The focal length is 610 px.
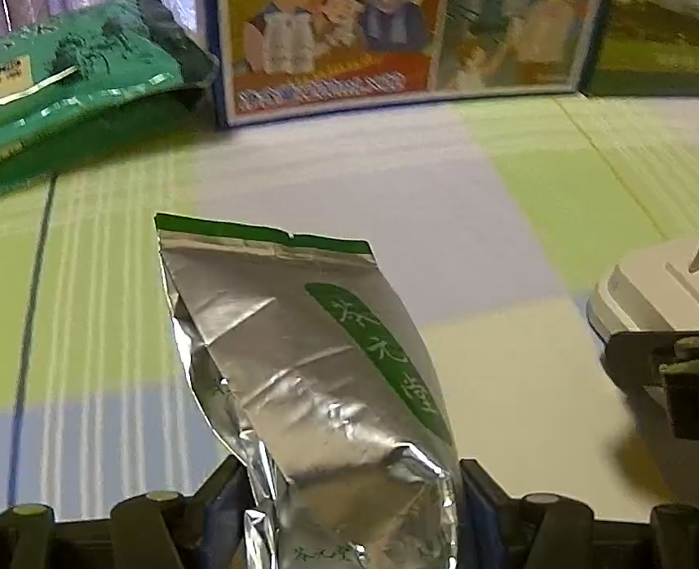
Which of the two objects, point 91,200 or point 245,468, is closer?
point 245,468

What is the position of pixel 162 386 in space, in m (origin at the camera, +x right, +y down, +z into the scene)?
(-0.065, 0.035, 0.202)

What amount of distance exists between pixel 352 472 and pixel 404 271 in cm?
13.0

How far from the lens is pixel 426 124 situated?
0.317 m

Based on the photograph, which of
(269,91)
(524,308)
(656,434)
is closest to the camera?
(656,434)

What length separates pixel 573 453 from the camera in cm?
19.1

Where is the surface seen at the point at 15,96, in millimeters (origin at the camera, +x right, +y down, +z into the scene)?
(-154, -89, 242)

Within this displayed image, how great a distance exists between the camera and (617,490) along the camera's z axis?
0.596 ft

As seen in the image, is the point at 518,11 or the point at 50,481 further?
the point at 518,11

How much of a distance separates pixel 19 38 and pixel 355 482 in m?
0.298

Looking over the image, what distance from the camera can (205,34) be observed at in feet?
0.869

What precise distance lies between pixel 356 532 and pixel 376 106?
9.89 inches

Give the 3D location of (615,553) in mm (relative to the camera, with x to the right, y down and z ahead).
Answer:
(43, 43, 85)

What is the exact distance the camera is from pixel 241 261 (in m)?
0.157

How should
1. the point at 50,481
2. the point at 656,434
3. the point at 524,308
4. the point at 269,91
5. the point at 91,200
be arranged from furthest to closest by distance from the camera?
the point at 269,91 → the point at 91,200 → the point at 524,308 → the point at 656,434 → the point at 50,481

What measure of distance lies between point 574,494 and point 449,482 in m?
0.083

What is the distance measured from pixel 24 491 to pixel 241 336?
0.102 m

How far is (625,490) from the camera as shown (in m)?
0.182

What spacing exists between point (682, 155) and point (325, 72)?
8.40 inches

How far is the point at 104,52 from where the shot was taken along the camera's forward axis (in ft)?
0.856

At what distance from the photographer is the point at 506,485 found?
183 mm

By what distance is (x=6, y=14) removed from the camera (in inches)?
37.85

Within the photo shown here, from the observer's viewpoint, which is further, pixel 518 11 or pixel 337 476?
pixel 518 11
